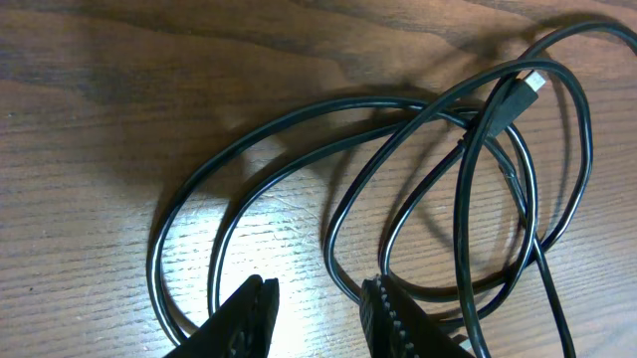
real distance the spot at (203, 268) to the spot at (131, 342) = 4.0cm
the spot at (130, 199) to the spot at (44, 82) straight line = 4.0cm
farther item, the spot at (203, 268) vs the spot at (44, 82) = the spot at (203, 268)
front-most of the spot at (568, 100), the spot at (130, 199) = the spot at (130, 199)
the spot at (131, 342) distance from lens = 12.1cm
